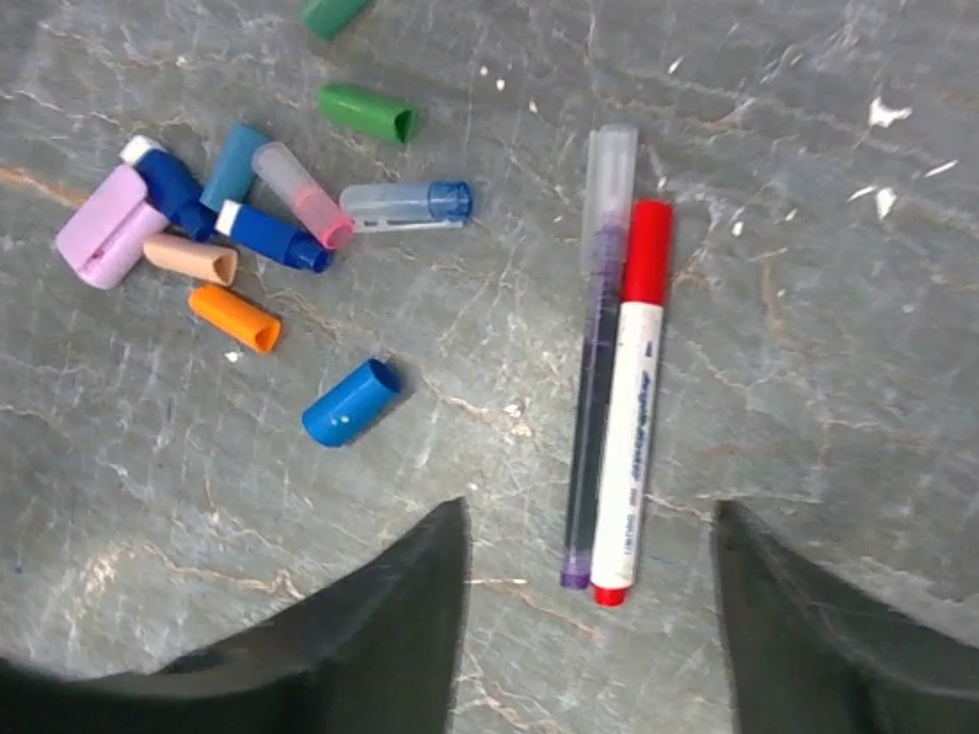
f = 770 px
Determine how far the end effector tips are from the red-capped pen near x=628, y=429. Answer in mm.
84 mm

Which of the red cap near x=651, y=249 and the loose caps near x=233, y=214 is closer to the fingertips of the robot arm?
the red cap

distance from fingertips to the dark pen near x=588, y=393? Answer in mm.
89 mm

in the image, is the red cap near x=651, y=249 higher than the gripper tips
yes

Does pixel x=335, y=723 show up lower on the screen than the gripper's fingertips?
yes

